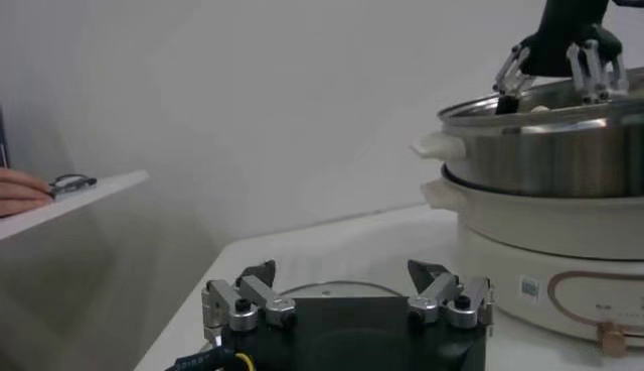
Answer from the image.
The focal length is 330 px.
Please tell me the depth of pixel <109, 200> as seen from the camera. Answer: 76.7 centimeters.
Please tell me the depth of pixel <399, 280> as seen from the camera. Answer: 46.5 centimeters.
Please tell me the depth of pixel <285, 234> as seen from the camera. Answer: 73.5 centimeters.
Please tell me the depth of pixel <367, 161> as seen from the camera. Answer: 72.0 centimeters.
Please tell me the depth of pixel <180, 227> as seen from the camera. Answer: 78.0 centimeters.
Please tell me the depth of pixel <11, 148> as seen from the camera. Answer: 74.5 centimeters.
